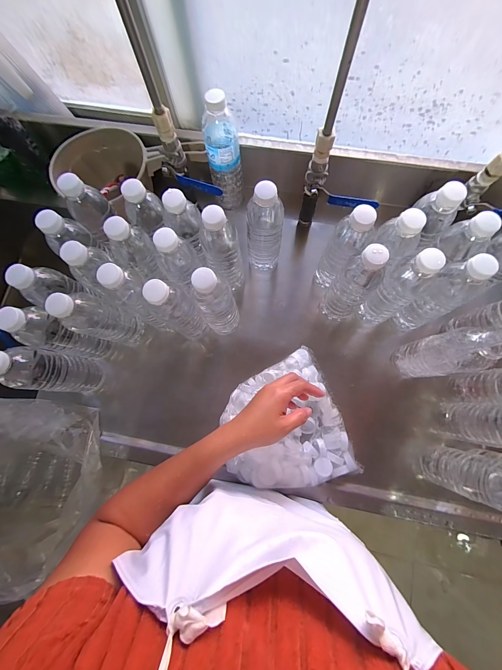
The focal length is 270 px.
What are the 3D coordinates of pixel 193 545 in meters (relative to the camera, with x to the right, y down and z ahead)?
(-0.054, 0.195, 0.254)

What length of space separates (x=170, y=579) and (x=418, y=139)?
2.534 ft

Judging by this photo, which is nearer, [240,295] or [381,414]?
[240,295]

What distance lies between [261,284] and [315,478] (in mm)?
392

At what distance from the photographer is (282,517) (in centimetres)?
29.7

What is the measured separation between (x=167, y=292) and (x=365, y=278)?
0.977ft

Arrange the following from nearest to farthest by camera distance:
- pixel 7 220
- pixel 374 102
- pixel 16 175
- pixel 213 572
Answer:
pixel 213 572, pixel 374 102, pixel 16 175, pixel 7 220

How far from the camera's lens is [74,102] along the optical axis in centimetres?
64.2

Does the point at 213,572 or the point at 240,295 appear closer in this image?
the point at 213,572

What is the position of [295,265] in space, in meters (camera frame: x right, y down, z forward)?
(0.114, -0.179, 0.701)

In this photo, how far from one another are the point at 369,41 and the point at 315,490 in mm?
724

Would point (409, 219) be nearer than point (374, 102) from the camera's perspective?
Yes

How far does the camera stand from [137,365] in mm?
549

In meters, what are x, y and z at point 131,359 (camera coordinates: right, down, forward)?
(-0.240, 0.049, 0.551)

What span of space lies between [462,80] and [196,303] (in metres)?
0.568

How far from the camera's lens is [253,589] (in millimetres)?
217

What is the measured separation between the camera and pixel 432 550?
123.1cm

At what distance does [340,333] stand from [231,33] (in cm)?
53.9

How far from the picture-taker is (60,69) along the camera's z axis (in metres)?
0.588

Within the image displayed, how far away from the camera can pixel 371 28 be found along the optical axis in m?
0.401

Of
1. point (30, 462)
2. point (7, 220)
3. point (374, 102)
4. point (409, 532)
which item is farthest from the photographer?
point (409, 532)

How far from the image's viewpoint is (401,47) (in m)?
0.413

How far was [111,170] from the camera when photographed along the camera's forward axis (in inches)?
23.88
